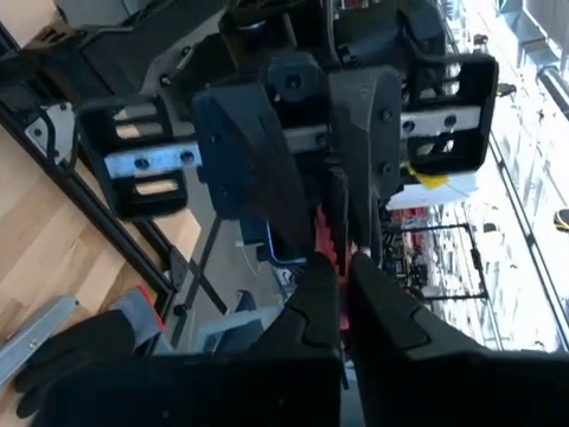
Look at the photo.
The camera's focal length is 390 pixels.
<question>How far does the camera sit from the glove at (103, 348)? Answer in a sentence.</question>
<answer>The z-distance from the camera to the glove at (103, 348) is 20.6 inches.</answer>
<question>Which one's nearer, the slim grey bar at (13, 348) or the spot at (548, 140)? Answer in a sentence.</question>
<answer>Of the slim grey bar at (13, 348) and the spot at (548, 140), the lower depth value goes to the slim grey bar at (13, 348).</answer>
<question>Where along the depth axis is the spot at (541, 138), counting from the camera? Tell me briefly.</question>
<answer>The spot at (541, 138) is at a depth of 154.3 inches.</answer>
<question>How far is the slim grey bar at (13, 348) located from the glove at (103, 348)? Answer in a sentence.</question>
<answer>The actual distance between the slim grey bar at (13, 348) and the glove at (103, 348) is close to 5.0 inches.</answer>
